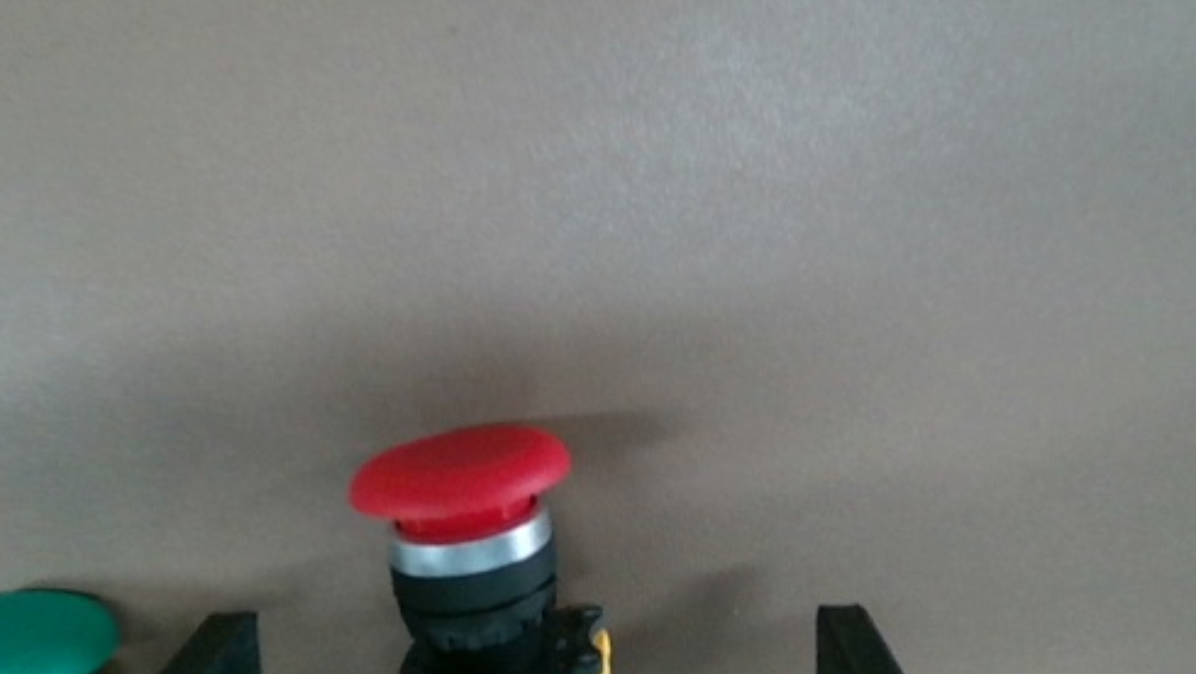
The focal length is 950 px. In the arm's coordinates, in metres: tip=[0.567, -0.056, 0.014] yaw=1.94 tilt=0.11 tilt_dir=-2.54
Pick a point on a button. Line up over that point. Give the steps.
Button: pixel (472, 636)
Going straight down, the gripper lands at: (540, 616)
Gap right in the image: about -0.011 m
Gap up in the image: about -0.002 m
Image right, in the arm's axes = (cos(yaw), sin(yaw)) = (cos(1.94), sin(1.94)) = (-0.361, 0.933)
Image up, in the arm's axes = (-sin(yaw), cos(yaw)) = (-0.933, -0.361)
Move = gap right * image right + gap up * image up = -0.011 * (-0.361, 0.933) + (-0.002) * (-0.933, -0.361) = (0.006, -0.010) m
Goal = tip + move = (0.567, -0.056) + (0.006, -0.010) = (0.573, -0.066) m
Length of the move = sqrt(0.006^2 + (-0.010)^2) = 0.012 m
Already lined up (within 0.02 m)? 0.012 < 0.02, so yes
